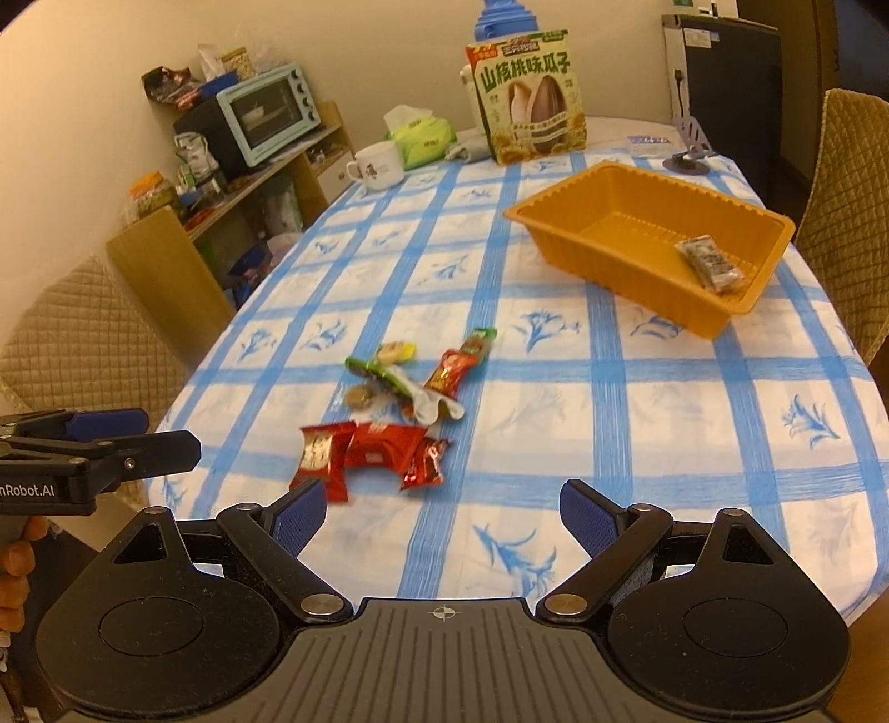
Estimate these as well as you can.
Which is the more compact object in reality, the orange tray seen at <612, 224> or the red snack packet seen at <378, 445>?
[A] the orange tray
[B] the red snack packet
[B] the red snack packet
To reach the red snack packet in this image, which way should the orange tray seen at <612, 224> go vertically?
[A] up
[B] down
[B] down
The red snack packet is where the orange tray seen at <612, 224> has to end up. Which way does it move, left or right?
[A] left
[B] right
[A] left
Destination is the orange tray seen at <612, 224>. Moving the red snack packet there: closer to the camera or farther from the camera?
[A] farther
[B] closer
[A] farther
